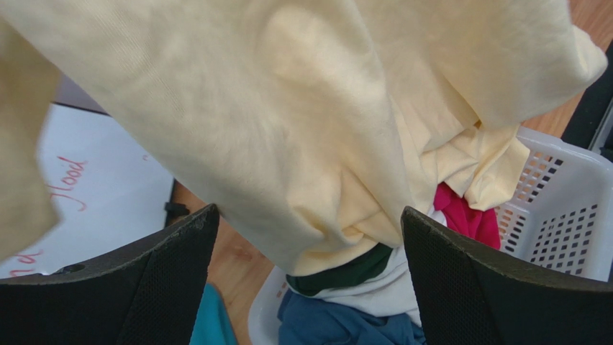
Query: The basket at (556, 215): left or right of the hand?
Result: Right
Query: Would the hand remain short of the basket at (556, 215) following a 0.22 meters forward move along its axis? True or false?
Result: False
